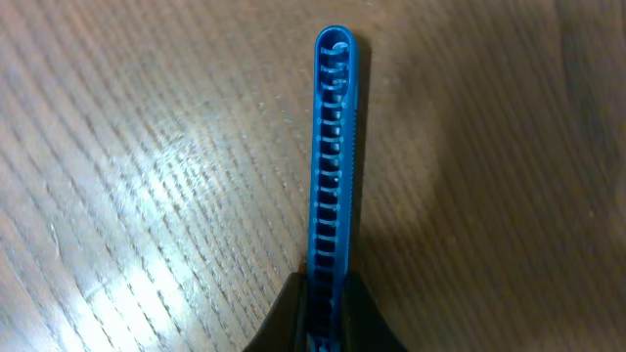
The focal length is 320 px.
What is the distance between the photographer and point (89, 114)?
0.093 m

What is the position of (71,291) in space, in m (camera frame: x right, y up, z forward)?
(-0.076, -0.036, 0.099)

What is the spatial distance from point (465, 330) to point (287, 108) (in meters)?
0.090

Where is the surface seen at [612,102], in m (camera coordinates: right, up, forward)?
(0.089, 0.022, 0.094)

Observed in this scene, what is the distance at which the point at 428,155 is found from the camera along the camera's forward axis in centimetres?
9.5

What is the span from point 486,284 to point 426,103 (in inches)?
2.35

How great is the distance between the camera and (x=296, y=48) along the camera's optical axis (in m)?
0.091

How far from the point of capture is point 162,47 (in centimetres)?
9.1

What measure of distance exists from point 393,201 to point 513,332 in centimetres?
5.9

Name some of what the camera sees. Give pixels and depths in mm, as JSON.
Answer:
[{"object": "blue comb", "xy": [334, 147], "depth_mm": 91}]

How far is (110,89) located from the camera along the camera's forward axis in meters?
0.092

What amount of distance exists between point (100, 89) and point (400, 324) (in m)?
0.116

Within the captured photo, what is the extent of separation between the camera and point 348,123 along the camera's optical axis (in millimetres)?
89

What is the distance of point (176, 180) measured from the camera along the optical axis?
95 millimetres

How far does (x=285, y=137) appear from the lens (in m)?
0.094
